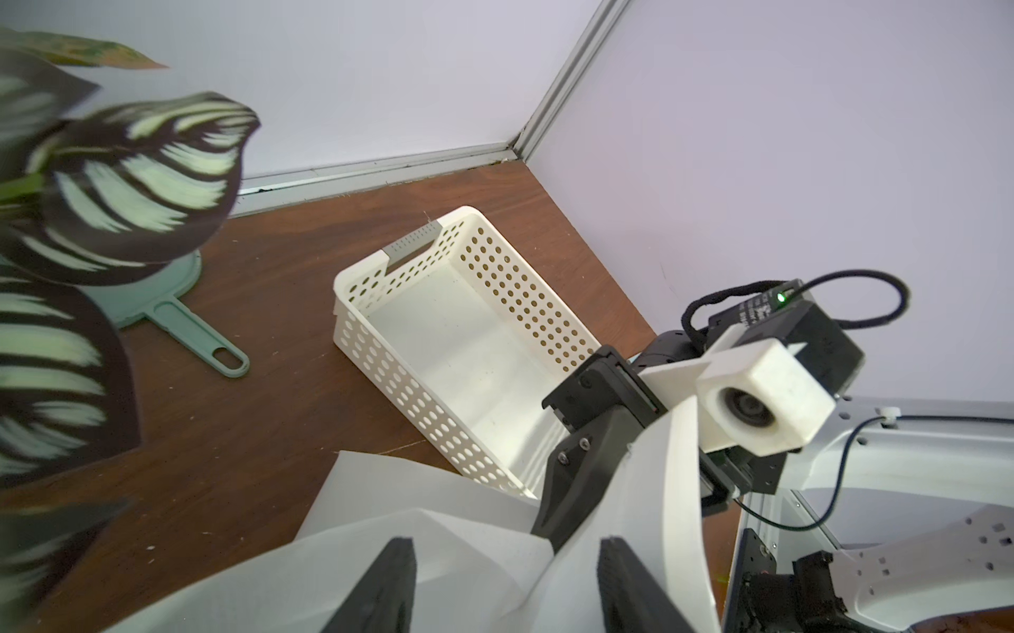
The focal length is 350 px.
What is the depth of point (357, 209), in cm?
44.3
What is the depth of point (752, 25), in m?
0.499
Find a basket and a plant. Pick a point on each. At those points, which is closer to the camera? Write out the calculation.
Basket: at (378, 361), depth ≈ 31.8 cm
Plant: at (126, 180), depth ≈ 10.3 cm
Depths: 10.3 < 31.8
Closer to the camera: plant
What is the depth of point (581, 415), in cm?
21.1
